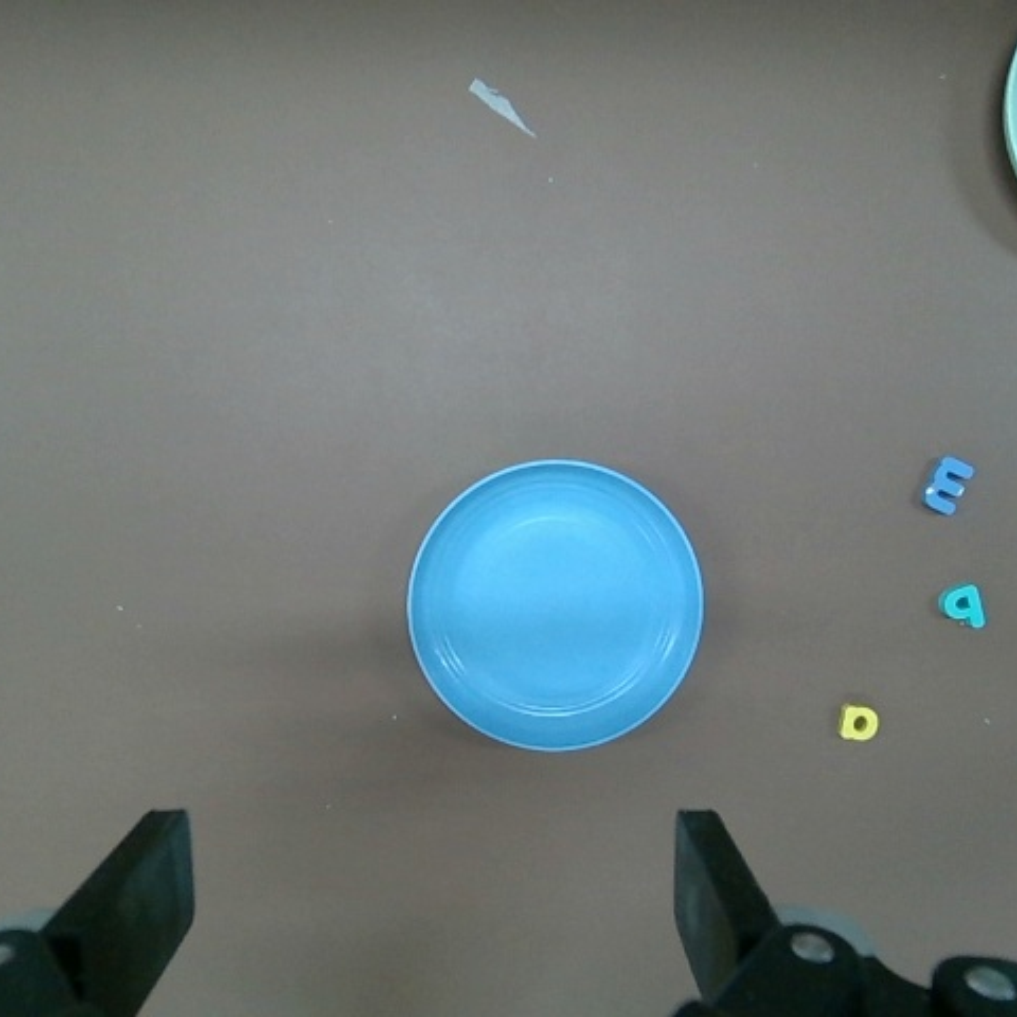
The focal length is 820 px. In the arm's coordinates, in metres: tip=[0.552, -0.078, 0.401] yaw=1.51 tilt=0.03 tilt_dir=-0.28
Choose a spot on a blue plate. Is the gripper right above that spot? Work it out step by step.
Blue plate: at (556, 607)
Spot straight below the gripper: (476, 541)
Error right in the picture ≈ 0.054 m
Error up in the picture ≈ -0.047 m
Picture right, in the arm's axes = (cos(yaw), sin(yaw)) = (cos(1.51), sin(1.51)) = (0.061, 0.998)
Picture up, in the arm's axes = (-sin(yaw), cos(yaw)) = (-0.998, 0.061)
Move = error right × picture right + error up × picture up = 0.054 × (0.061, 0.998) + (-0.047) × (-0.998, 0.061) = (0.050, 0.051) m
Target = tip + move = (0.552, -0.078) + (0.050, 0.051) = (0.602, -0.027) m
Distance to move = √(0.050² + 0.051²) = 0.071 m
Lined up (within 0.02 m)? 0.071 ≥ 0.02, so no
